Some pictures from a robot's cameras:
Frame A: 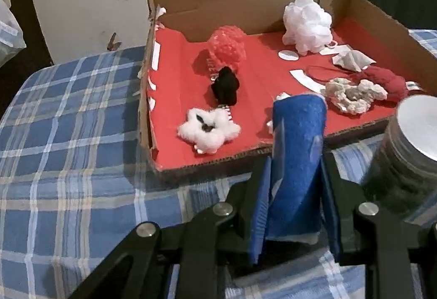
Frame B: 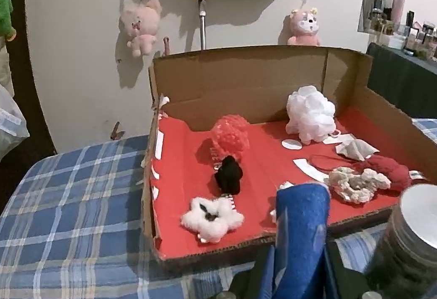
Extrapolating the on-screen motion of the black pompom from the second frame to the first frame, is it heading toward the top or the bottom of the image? the top
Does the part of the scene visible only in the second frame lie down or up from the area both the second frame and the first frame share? up
